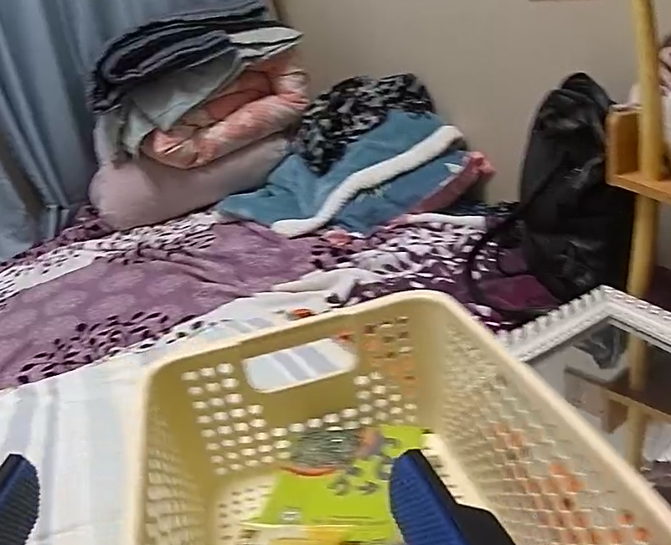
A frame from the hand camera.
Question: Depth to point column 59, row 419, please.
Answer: about 446 mm

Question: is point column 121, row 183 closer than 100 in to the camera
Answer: yes

